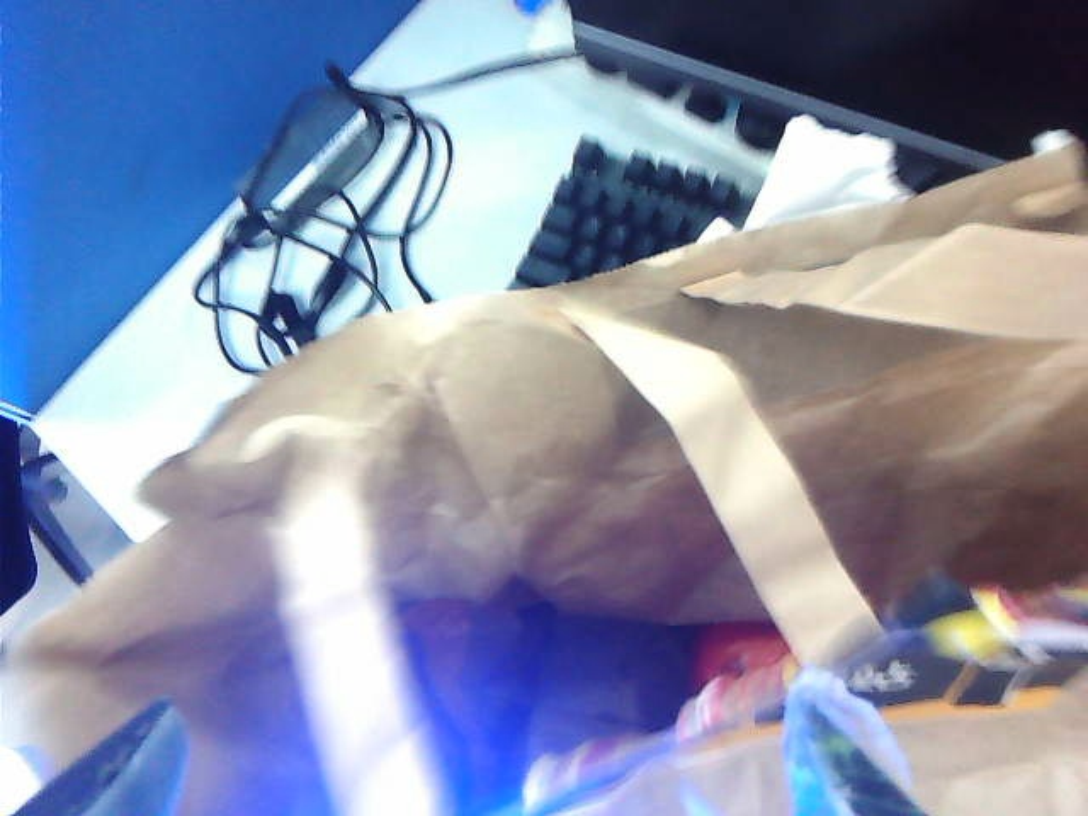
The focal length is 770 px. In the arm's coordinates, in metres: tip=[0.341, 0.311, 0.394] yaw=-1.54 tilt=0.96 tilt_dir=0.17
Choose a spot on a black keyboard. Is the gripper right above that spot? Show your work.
Black keyboard: at (617, 211)
Spot straight below the gripper: (677, 730)
Error right in the image ≈ -0.022 m
Error up in the image ≈ 0.308 m
Image right, in the arm's axes = (cos(yaw), sin(yaw)) = (cos(-1.54), sin(-1.54)) = (0.031, -1.000)
Image up, in the arm's axes = (-sin(yaw), cos(yaw)) = (1.000, 0.031)
Move = error right · image right + error up · image up = -0.022 · (0.031, -1.000) + 0.308 · (1.000, 0.031) = (0.307, 0.032) m
New position = tip + move = (0.341, 0.311) + (0.307, 0.032) = (0.648, 0.343) m
Length of the move = √(0.307² + 0.032²) = 0.309 m
Lined up (within 0.02 m)? 0.309 ≥ 0.02, so no
